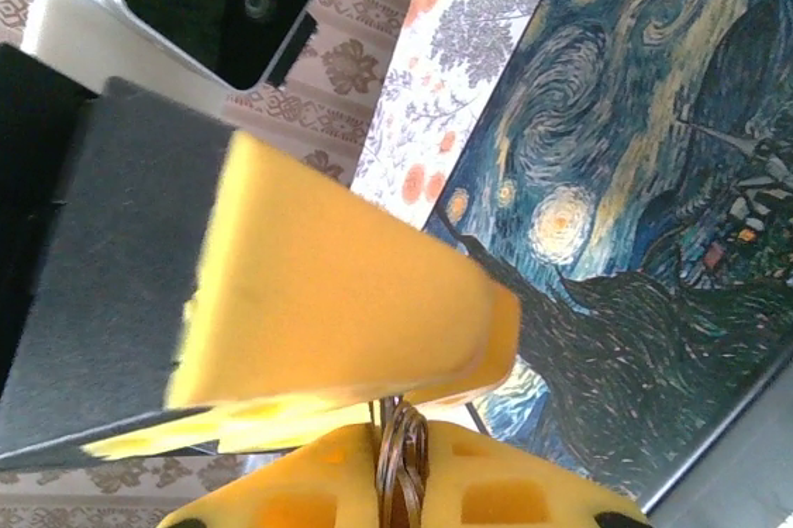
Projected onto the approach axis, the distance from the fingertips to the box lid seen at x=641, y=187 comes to 3.9 in.
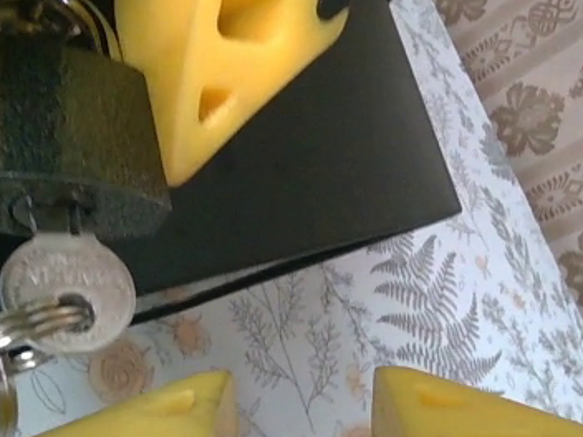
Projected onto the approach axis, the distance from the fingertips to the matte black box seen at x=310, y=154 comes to 2.7 in.
